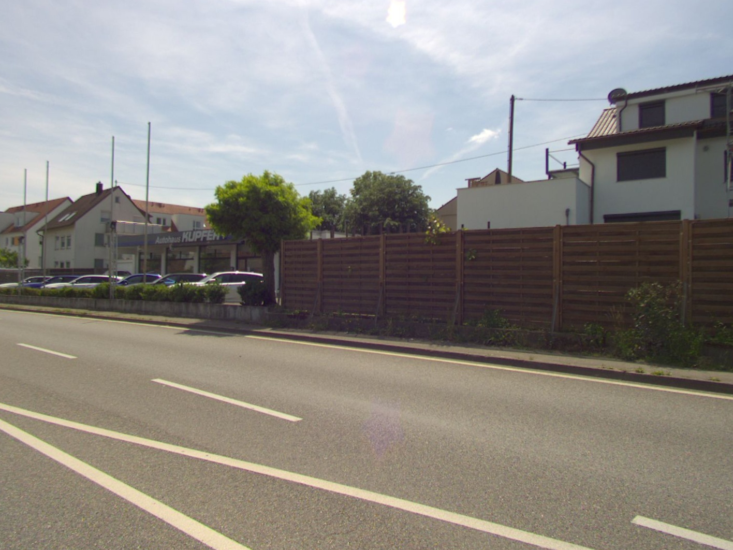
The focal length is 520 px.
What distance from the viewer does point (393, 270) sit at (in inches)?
447

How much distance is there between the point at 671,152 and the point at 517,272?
15.0 meters

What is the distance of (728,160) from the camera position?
20056mm

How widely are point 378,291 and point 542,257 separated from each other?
3625 mm

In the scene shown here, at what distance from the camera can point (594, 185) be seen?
22.2m

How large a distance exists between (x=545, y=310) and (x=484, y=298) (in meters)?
1.17

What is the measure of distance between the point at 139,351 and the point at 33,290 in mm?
20071

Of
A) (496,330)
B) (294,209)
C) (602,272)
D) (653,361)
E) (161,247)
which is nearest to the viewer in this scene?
(653,361)

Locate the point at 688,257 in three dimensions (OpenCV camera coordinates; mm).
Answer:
(4857, -267, 8109)

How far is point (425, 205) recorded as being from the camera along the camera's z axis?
52.6 m

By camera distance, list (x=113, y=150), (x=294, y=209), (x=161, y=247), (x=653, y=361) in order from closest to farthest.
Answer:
(x=653, y=361)
(x=294, y=209)
(x=113, y=150)
(x=161, y=247)

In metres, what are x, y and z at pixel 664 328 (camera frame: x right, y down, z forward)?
(4.43, 0.77, 8.01)

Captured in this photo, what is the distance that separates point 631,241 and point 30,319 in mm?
19141

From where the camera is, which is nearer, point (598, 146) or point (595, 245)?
point (595, 245)

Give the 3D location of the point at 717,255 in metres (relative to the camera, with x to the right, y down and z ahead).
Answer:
(5.15, -0.29, 7.91)

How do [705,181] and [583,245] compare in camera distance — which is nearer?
[583,245]

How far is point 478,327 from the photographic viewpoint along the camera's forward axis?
1003 cm

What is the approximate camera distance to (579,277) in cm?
905

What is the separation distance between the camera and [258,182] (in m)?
14.4

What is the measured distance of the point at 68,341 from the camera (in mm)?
11484

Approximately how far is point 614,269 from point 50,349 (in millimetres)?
10726

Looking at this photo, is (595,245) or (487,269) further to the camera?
(487,269)

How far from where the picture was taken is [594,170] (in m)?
22.2
